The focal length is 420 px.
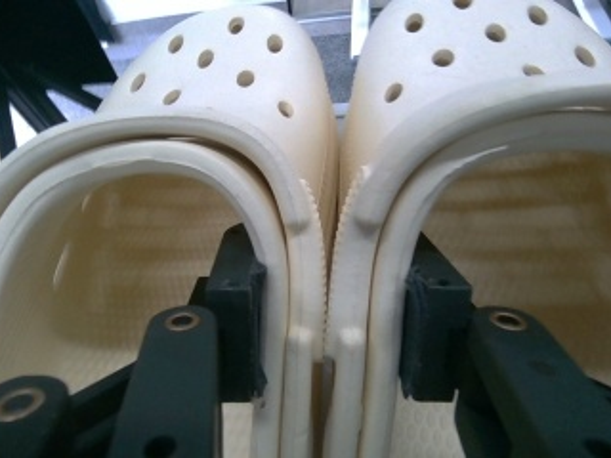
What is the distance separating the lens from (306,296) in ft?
0.276

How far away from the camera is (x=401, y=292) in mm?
81

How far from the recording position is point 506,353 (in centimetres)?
6.4

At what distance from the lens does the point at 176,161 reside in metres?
0.083

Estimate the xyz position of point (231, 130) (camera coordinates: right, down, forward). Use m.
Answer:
(-0.015, -0.020, 0.082)

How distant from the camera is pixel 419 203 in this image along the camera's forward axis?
7.8cm

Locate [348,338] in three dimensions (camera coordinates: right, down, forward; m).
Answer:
(0.008, 0.022, 0.082)

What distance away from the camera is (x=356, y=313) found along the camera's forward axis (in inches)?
3.24

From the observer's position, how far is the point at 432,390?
80 millimetres

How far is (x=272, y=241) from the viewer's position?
3.29 inches

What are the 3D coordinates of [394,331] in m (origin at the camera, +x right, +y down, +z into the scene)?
(0.017, 0.020, 0.082)

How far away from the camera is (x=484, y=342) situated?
0.067 m
